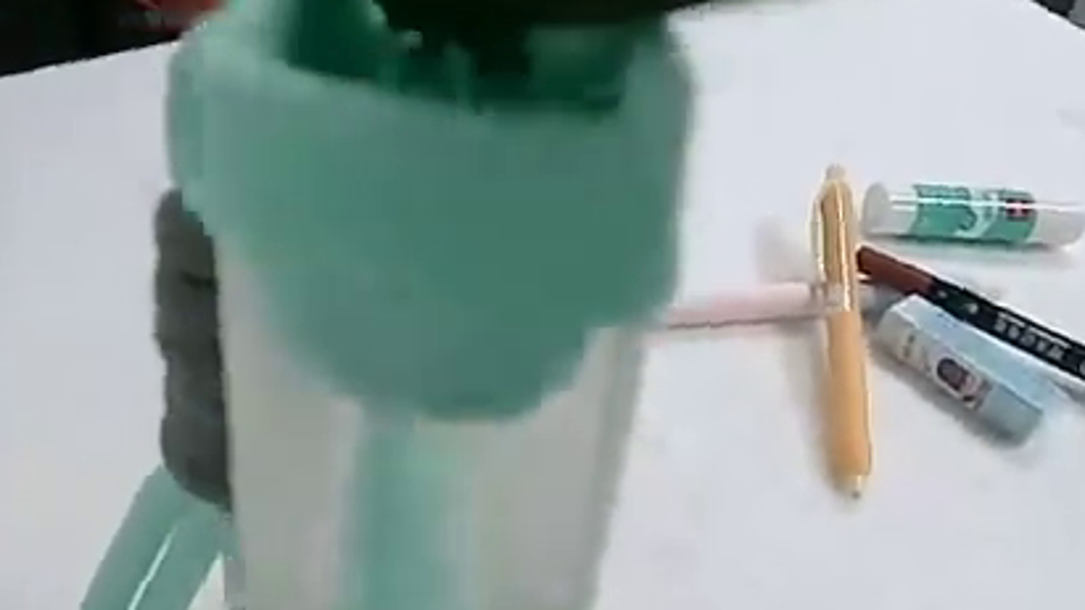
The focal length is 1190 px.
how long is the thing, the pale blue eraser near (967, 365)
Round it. 2in
